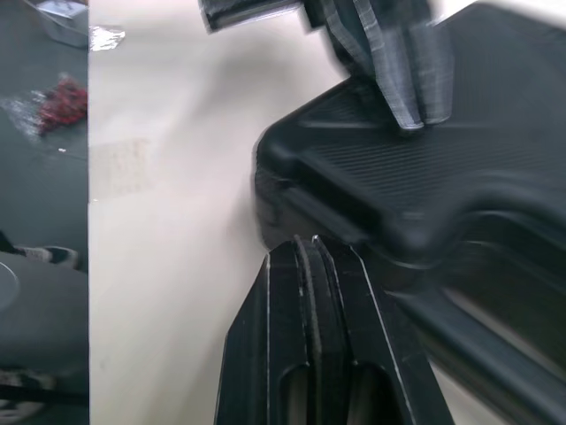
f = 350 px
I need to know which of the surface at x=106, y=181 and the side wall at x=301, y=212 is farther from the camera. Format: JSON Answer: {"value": "surface at x=106, y=181"}
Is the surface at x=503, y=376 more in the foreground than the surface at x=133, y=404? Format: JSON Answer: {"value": true}
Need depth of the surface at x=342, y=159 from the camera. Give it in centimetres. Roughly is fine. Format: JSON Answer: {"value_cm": 10}
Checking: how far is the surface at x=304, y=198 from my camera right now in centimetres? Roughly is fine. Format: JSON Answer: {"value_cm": 10}
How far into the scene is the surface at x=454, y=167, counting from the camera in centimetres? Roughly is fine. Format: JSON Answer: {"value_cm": 9}
